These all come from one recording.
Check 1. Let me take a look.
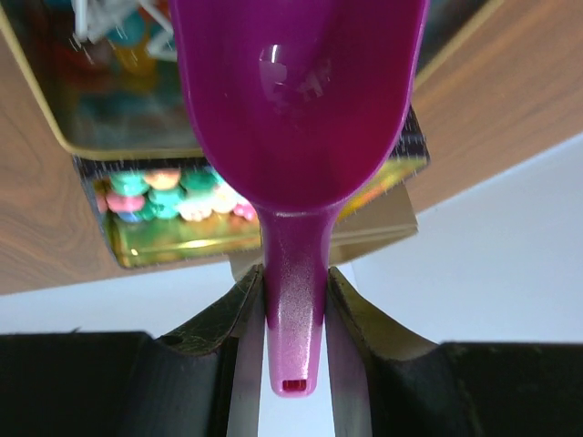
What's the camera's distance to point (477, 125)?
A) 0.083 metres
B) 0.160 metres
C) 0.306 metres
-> C
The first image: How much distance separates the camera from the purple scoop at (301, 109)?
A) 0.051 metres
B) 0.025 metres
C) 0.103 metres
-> C
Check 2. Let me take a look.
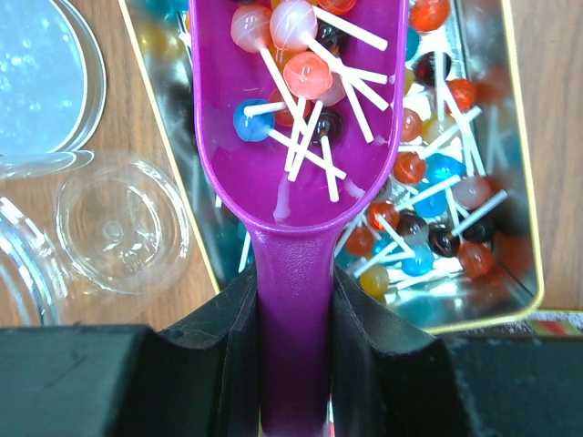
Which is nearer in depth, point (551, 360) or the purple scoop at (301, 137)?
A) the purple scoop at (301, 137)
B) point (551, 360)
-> B
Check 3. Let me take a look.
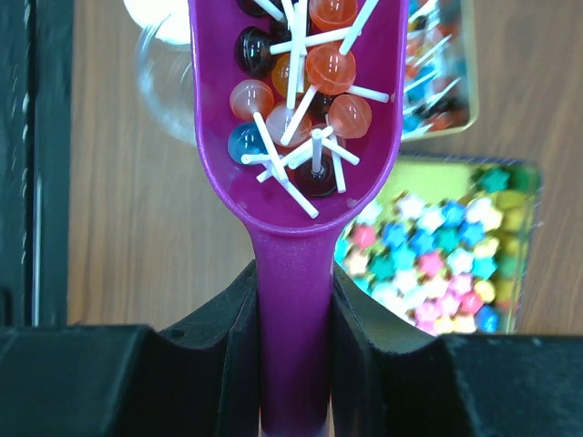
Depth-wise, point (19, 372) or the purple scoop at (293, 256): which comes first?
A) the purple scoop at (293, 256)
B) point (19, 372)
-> B
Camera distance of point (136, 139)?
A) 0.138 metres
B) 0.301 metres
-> B
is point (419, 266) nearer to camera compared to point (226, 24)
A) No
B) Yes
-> A
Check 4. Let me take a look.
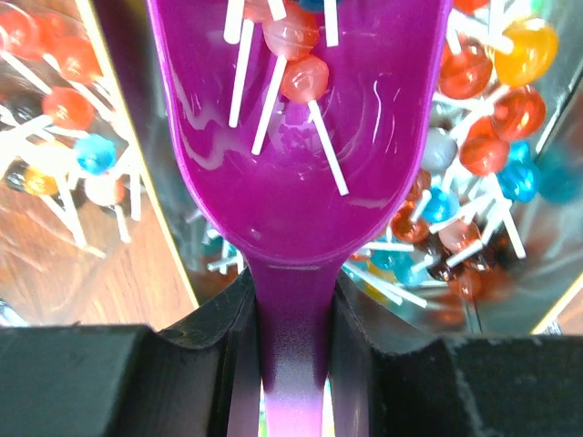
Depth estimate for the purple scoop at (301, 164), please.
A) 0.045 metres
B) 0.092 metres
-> B
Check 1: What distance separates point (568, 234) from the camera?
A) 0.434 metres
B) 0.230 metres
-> A
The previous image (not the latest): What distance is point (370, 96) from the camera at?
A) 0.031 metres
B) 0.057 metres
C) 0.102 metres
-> C
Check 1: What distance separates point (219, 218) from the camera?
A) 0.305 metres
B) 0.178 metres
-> A
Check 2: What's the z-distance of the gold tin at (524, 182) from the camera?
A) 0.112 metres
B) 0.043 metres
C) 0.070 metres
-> A
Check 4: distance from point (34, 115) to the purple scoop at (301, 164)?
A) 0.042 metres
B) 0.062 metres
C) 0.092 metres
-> C
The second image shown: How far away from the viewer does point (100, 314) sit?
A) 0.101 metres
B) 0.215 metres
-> B
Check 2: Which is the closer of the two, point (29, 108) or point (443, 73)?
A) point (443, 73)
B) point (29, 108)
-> A
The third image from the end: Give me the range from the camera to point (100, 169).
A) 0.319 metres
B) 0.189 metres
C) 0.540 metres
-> B
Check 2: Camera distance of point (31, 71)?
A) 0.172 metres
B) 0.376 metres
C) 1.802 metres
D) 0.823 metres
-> A
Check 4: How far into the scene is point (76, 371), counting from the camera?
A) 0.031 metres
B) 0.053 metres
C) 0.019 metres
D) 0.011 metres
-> A
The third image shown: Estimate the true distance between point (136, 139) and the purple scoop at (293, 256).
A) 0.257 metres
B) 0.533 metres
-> A
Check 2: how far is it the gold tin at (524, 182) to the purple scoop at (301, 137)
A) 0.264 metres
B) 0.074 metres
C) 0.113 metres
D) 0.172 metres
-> B
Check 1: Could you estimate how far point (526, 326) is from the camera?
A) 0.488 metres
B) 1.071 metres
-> A
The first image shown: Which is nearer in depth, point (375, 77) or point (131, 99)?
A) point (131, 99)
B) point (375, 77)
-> B
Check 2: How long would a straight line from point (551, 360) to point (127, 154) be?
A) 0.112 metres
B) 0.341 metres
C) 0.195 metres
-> C
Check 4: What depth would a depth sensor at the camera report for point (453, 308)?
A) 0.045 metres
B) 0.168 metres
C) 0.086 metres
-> B
